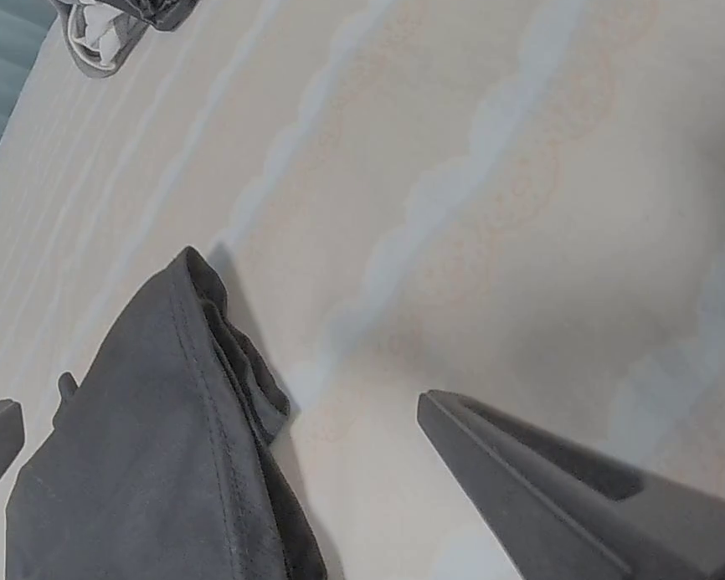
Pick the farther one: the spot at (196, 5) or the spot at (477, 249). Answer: spot at (196, 5)
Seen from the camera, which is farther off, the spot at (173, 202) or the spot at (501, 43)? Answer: spot at (173, 202)
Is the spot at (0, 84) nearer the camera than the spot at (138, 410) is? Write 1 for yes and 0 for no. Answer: 0
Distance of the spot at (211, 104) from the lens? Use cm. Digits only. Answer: 22.0
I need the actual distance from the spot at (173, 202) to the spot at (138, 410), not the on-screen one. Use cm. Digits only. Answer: 11.6
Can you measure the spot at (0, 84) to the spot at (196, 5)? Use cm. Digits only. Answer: 146.0
